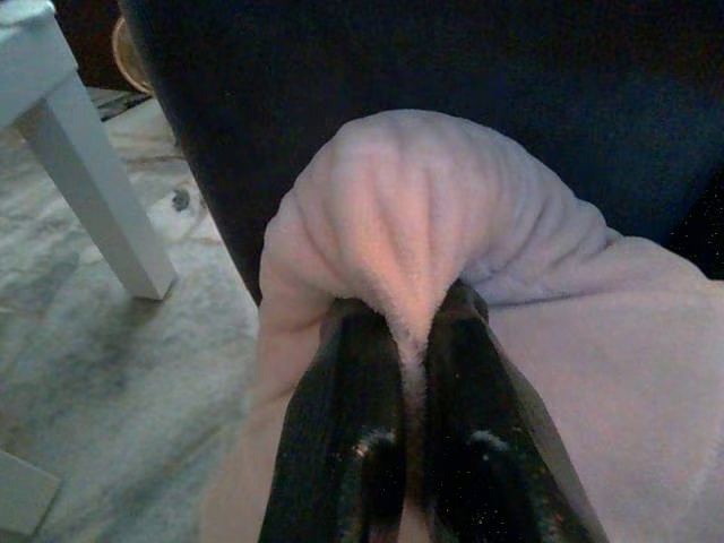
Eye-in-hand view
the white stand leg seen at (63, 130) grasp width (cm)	6.9
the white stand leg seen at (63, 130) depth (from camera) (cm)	43.5
